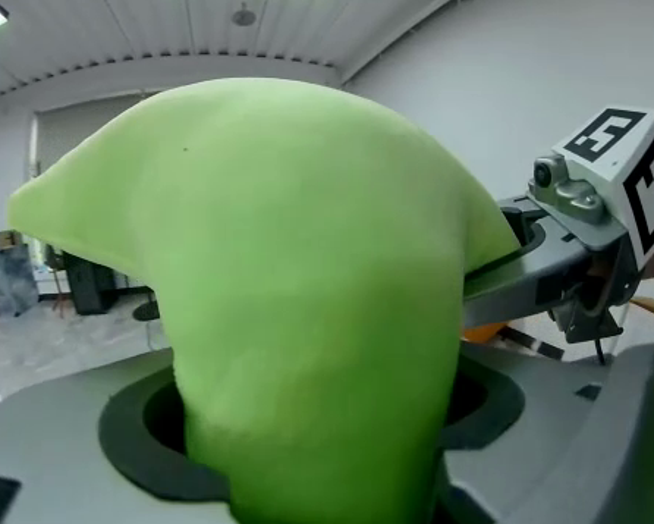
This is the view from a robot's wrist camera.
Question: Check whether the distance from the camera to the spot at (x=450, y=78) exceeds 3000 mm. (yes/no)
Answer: no

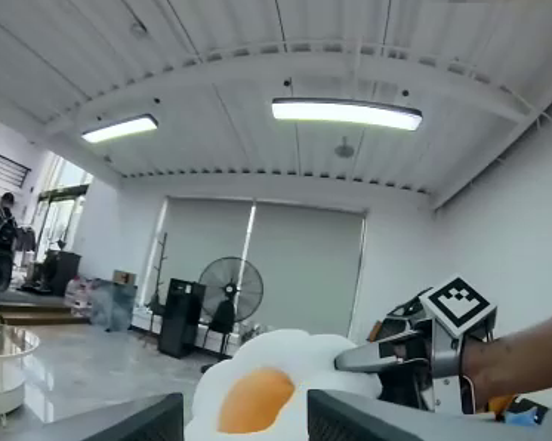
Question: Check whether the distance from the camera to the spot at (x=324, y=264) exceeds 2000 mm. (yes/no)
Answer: yes

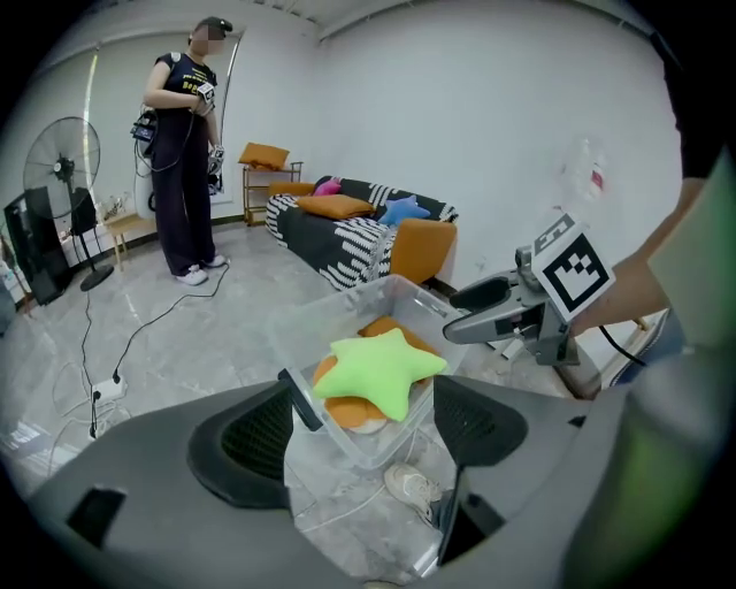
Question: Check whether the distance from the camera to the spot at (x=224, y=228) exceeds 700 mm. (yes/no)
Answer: yes

